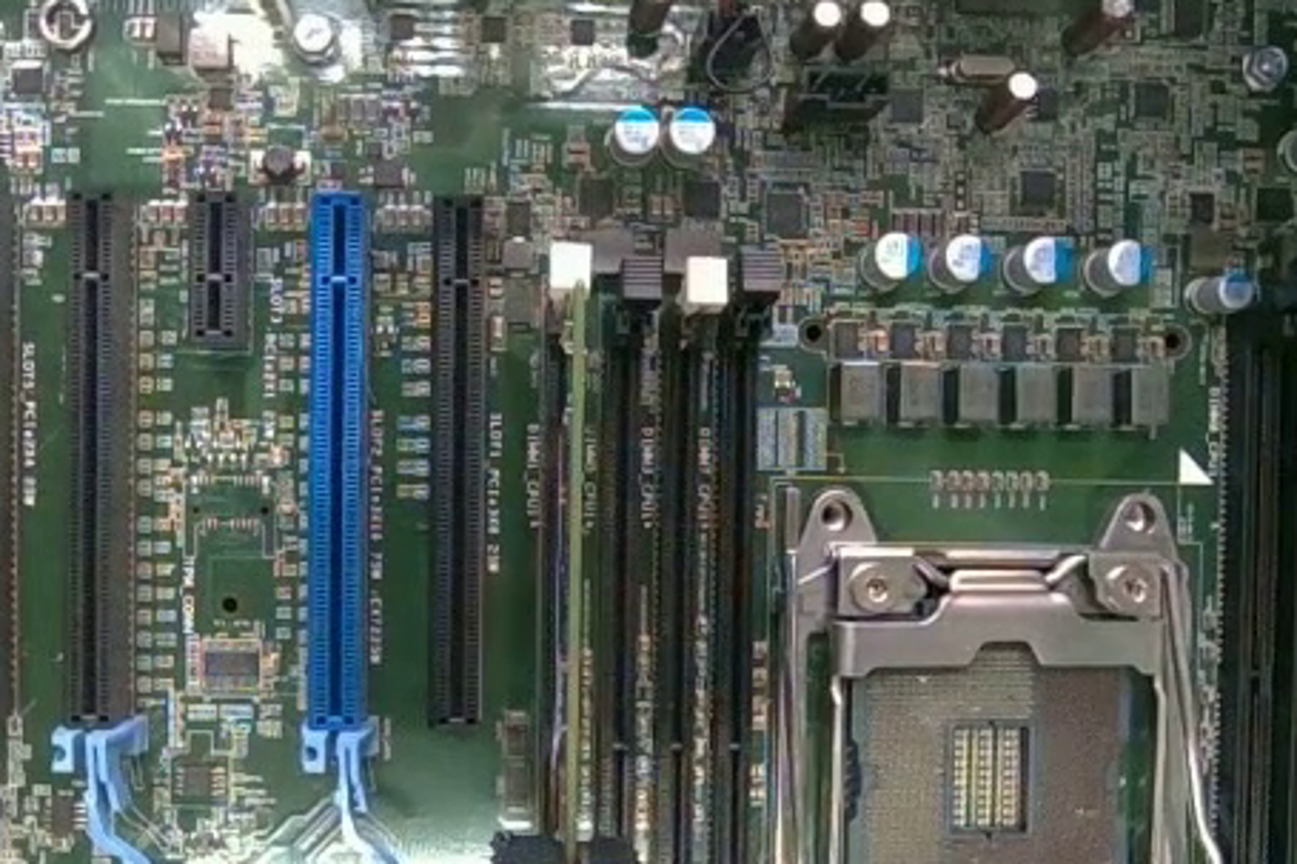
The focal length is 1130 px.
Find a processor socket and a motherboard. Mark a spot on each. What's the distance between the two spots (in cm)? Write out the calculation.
Processor socket: at (990, 796), depth: about 20.0 cm
Motherboard: at (317, 437), depth: about 19.0 cm
Difference across the image: about 13.4 cm
Depth difference = 20.0 - 19.0 = 1.0 cm
Straight-line distance = sqrt(difference across the image^2 + depth difference^2) = sqrt(13.4^2 + 1.0^2) = 13.4 cm
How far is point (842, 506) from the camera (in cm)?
20.0
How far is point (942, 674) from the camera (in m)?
0.20
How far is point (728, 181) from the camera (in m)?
0.20
